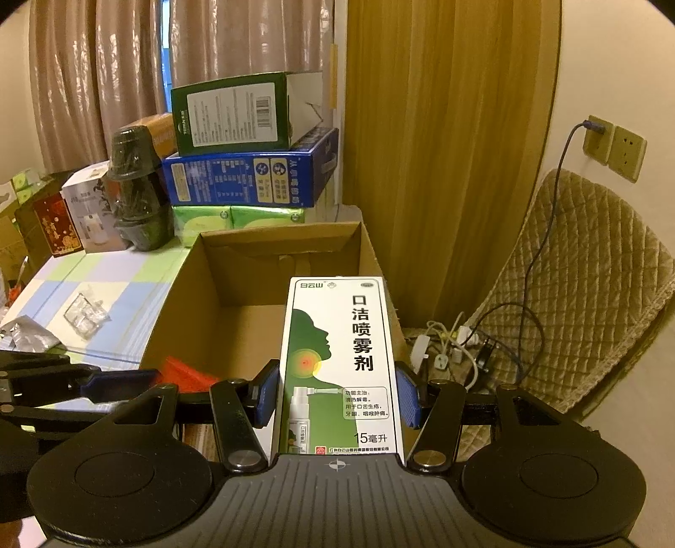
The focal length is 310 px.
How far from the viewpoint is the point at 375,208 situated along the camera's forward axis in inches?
28.64

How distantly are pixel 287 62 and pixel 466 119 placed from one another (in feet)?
3.12

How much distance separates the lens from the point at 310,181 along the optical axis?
46.1cm

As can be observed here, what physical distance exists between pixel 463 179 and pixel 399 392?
69.6 cm

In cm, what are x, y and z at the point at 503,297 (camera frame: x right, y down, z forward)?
(42.1, 1.3, 72.3)

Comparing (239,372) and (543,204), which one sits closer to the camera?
(239,372)

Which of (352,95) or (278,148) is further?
(352,95)

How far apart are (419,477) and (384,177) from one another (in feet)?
2.28

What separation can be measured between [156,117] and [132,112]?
112.2 cm

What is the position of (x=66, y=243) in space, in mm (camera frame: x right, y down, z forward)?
(-661, -120, 556)

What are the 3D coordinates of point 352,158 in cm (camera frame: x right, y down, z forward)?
(3.5, -29.2, 64.7)

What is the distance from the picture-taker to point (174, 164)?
1.533 ft

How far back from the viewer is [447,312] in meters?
0.96

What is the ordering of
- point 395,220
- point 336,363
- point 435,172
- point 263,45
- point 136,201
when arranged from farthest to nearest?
1. point 263,45
2. point 395,220
3. point 435,172
4. point 136,201
5. point 336,363

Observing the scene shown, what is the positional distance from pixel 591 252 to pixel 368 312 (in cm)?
54.5

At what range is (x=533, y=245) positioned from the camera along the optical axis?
0.62 metres

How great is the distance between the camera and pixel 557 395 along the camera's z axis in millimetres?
487

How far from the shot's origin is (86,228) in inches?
21.21

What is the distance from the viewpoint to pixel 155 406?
75 millimetres

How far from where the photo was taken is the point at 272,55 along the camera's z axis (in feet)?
3.54

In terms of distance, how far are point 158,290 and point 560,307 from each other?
0.76 metres

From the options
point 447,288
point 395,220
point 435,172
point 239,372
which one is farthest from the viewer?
point 447,288

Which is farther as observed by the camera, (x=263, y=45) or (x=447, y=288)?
(x=263, y=45)
